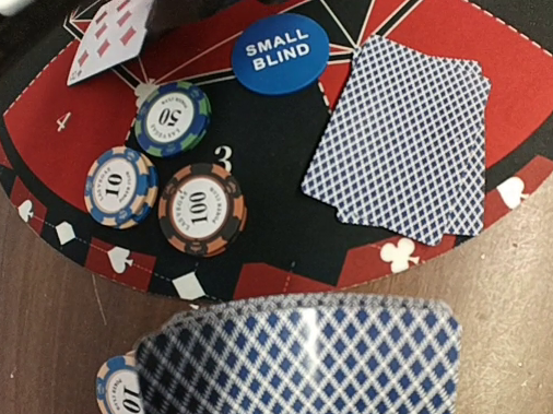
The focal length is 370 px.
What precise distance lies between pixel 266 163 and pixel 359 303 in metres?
0.11

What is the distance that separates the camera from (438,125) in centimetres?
14.8

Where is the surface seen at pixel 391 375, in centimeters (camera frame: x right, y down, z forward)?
(2.0, 2.9, 5.7)

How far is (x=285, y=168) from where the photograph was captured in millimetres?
161

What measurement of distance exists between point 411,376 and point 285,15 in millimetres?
174

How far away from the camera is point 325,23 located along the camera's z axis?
6.74 inches

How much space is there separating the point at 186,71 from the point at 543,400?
0.24 meters

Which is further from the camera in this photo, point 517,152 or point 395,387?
point 517,152

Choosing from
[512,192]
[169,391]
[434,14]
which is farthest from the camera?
[434,14]

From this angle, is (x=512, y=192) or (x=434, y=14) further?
(x=434, y=14)

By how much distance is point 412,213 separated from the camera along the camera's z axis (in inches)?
5.69

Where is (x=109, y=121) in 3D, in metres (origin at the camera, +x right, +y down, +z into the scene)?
(-0.093, -0.048, 0.188)

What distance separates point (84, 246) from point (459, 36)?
22.1 centimetres

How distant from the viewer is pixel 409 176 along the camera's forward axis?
0.484 feet

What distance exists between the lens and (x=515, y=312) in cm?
13.1

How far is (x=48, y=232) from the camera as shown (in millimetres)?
186

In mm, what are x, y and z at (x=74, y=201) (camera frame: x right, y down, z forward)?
(-112, -4, 185)

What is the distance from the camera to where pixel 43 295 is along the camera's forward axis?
18.3cm

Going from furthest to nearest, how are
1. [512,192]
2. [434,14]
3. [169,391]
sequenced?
[434,14] > [512,192] > [169,391]

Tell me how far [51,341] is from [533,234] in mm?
258

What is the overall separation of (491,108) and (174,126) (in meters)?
0.15

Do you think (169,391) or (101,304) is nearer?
(169,391)

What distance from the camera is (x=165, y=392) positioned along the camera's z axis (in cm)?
5.7
